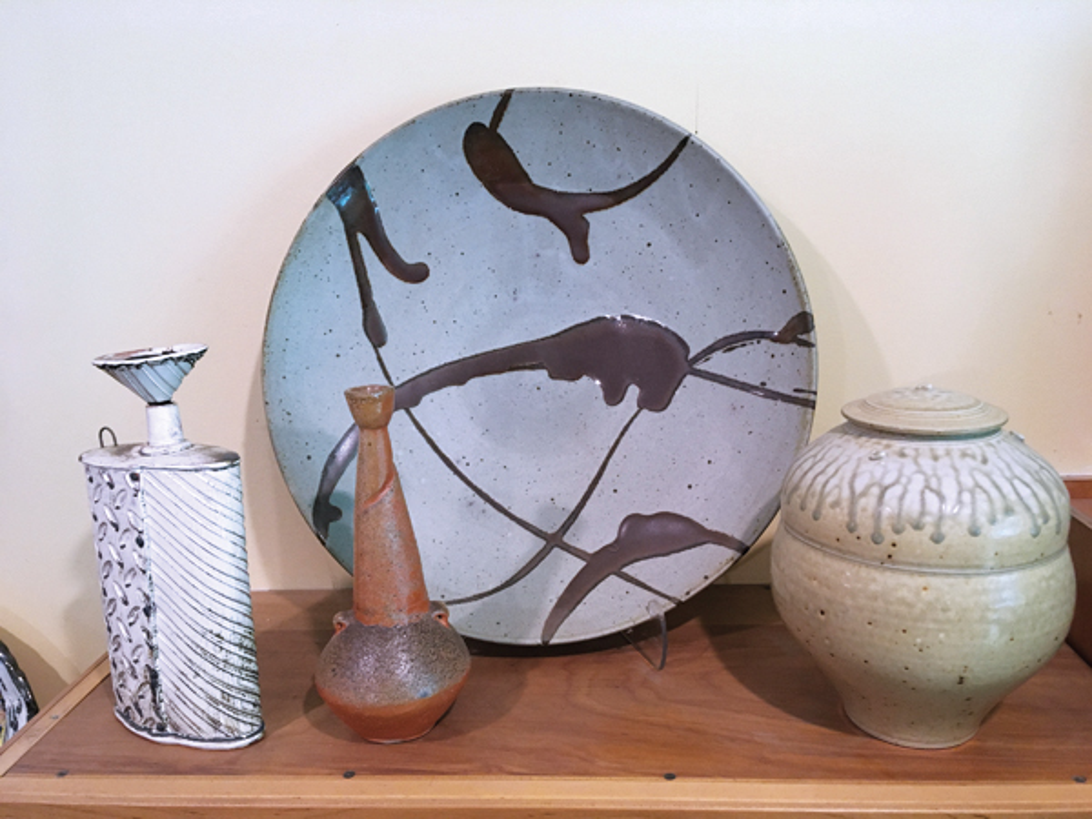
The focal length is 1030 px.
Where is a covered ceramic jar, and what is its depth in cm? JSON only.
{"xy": [925, 561], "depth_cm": 60.8}
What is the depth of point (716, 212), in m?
0.769
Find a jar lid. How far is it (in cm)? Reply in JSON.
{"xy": [925, 412], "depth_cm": 63.8}
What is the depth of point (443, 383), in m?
0.816
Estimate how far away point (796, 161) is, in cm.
85.1
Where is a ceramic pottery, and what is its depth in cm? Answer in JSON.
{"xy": [546, 355], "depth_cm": 81.9}
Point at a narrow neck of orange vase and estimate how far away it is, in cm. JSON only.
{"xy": [383, 523], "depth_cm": 66.0}
